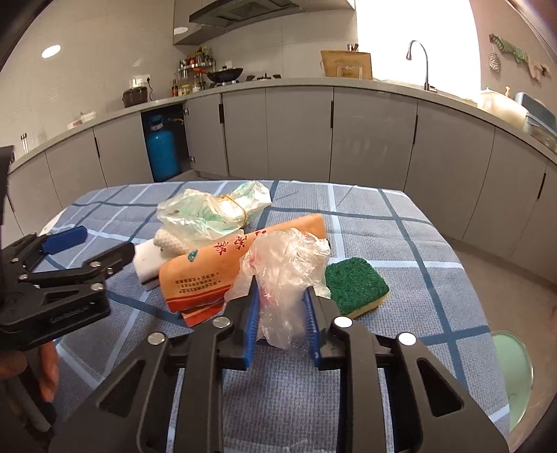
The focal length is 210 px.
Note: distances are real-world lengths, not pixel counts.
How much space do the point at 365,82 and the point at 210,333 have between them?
1.114 meters

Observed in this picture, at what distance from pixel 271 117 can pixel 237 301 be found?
129.1cm

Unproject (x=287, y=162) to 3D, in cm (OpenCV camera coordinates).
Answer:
(4.9, -41.2, 128.4)

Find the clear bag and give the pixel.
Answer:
[285, 268]

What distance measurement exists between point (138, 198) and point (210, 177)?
1439mm

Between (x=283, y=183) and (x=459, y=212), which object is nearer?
(x=283, y=183)

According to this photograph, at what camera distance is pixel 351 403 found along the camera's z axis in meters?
0.041

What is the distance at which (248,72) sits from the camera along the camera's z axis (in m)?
1.613

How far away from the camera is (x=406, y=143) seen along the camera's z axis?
2.754 feet

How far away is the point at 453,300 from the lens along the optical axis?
172mm

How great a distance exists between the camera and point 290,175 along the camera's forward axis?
131.8cm

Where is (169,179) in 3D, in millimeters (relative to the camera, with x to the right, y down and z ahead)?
(-971, -440, 1706)

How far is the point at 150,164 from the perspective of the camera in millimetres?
1549

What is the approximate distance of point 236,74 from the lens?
1422mm

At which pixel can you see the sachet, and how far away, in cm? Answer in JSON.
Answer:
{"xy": [222, 265], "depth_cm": 17.4}

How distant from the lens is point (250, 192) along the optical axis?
281 millimetres

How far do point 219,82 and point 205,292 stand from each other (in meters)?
1.815

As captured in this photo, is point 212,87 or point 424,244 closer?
point 424,244

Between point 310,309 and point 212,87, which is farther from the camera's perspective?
point 212,87
